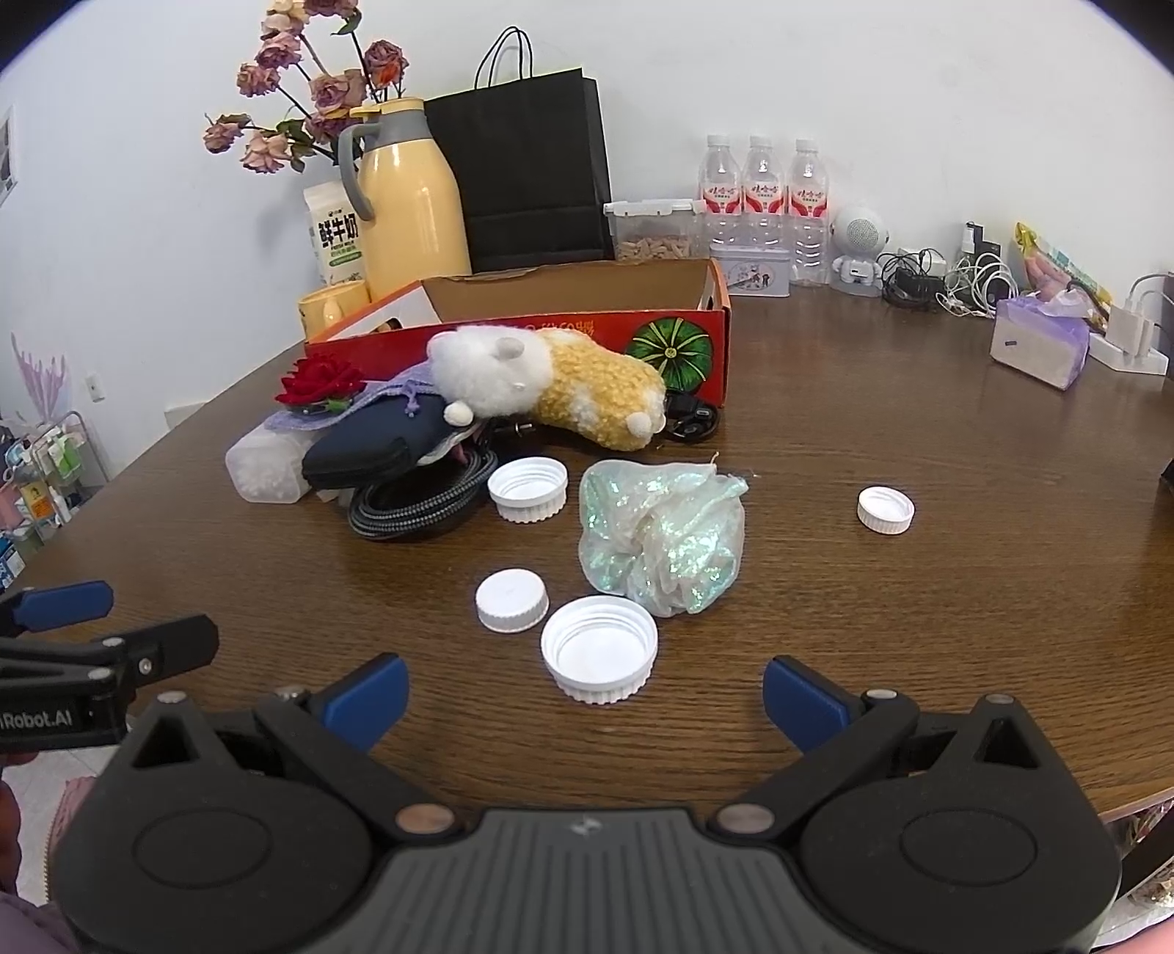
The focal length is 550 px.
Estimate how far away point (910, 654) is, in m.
0.182
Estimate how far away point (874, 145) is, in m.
0.569
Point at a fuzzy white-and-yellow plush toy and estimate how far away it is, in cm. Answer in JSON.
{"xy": [552, 376], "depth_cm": 29.4}
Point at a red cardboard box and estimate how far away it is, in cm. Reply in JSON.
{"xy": [666, 312], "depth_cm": 32.6}
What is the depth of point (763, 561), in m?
0.236
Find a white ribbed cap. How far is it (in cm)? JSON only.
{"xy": [882, 508], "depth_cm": 24.3}
